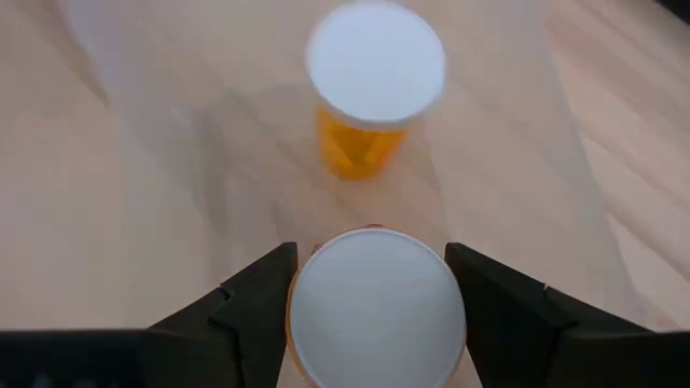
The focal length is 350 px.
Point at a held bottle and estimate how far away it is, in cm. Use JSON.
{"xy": [377, 307], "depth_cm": 9.0}
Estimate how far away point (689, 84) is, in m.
0.205
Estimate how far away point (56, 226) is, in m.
0.166
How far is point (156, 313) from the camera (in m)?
0.158
